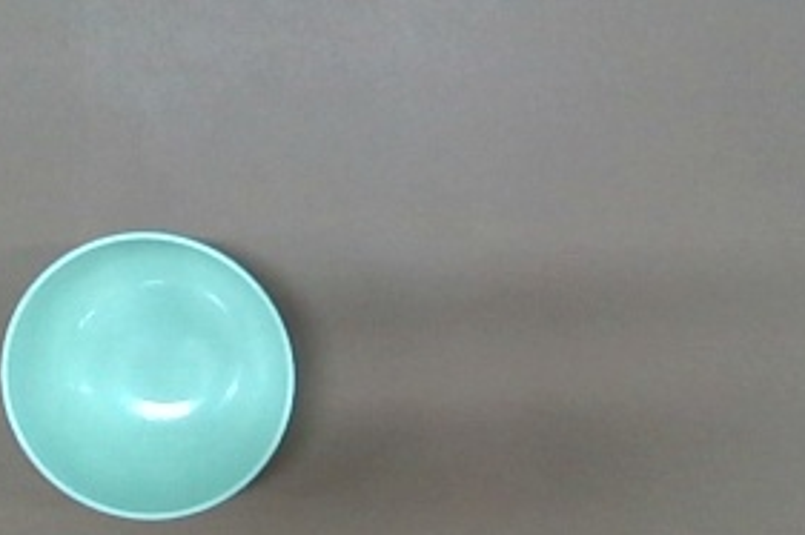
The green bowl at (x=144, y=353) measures 13.9 centimetres across.
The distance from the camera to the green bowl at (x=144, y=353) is 55.9 centimetres.
